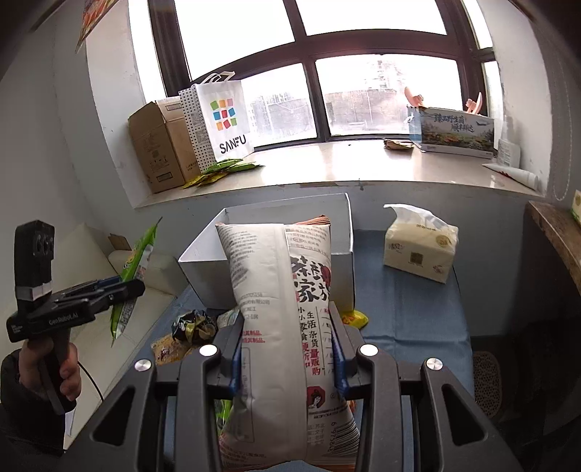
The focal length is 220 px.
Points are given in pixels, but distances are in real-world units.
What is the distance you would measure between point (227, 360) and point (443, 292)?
0.389m

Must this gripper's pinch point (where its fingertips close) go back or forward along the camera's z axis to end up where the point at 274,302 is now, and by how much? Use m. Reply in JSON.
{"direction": "back", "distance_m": 0.037}

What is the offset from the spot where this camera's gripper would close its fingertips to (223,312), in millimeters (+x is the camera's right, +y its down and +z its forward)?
(-121, 81, 278)

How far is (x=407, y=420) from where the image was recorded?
0.178 meters

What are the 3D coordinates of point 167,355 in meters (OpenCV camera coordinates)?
(-0.206, 0.182, 0.317)

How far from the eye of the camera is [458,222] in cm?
41.4

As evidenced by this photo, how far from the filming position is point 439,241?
12.36 inches

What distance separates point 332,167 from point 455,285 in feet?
1.417

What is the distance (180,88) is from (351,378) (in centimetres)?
142.9

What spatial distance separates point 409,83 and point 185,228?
3.626ft

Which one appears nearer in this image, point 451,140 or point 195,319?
point 195,319

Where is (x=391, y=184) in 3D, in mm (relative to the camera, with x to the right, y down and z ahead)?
(233, -147, 437)

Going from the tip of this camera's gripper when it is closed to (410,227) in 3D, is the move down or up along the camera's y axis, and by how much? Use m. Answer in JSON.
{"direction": "up", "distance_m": 0.079}

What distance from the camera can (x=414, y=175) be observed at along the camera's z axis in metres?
0.441

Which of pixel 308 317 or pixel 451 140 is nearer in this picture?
pixel 308 317

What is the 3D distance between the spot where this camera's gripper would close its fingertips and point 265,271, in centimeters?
4.0

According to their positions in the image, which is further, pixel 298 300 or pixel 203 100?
pixel 203 100

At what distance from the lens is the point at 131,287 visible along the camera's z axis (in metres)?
0.176

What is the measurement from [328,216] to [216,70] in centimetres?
104.4

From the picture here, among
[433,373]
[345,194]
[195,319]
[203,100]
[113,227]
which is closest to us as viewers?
[433,373]

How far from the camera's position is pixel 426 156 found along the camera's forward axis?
549 mm

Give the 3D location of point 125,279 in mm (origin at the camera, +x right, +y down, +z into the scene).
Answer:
(-169, 29, 190)

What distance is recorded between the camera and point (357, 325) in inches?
12.43

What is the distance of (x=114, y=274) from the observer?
1.072 metres

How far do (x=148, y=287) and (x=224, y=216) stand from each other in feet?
2.522

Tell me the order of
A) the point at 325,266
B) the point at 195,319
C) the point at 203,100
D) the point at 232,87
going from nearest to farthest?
1. the point at 325,266
2. the point at 195,319
3. the point at 203,100
4. the point at 232,87

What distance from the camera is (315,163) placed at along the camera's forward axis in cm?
63.3
